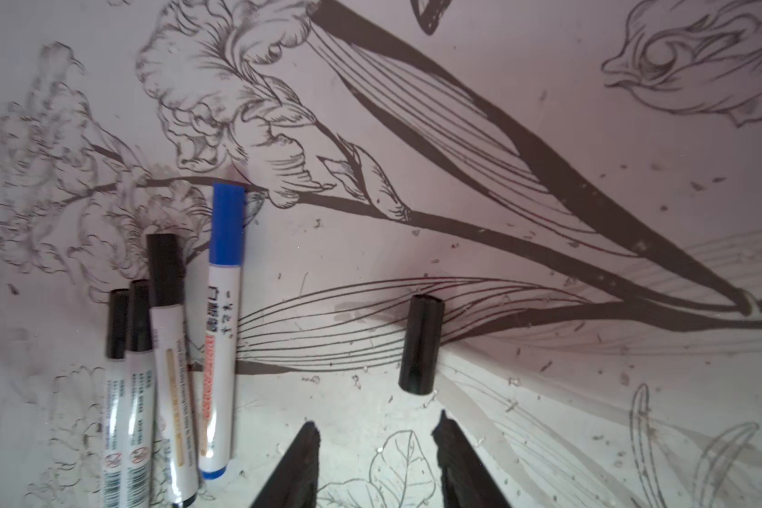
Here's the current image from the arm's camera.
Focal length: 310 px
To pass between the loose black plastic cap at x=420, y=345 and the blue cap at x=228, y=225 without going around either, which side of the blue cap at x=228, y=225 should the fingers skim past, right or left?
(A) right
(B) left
A
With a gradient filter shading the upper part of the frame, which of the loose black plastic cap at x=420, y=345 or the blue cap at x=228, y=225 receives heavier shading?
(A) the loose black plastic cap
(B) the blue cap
B
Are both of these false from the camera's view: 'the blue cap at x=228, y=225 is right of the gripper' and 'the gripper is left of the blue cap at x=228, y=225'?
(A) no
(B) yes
B
